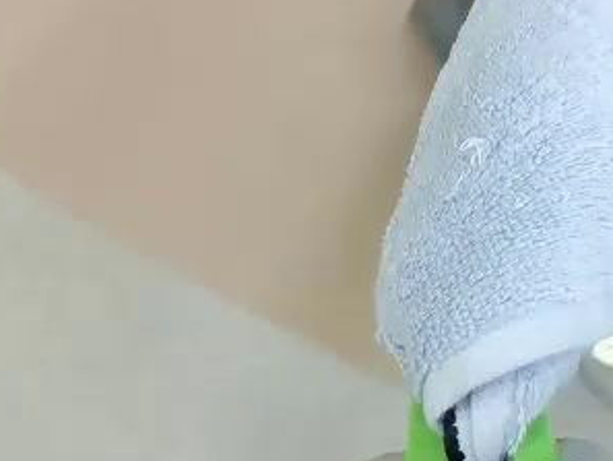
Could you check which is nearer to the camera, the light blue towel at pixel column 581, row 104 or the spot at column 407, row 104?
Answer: light blue towel at pixel column 581, row 104
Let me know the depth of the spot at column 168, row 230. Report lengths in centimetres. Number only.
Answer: 65.1
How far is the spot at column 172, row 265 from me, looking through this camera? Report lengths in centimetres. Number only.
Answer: 66.1
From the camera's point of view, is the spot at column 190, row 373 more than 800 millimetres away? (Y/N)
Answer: Y.
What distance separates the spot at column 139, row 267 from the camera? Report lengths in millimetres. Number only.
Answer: 1593
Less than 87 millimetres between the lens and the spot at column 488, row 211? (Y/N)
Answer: N.
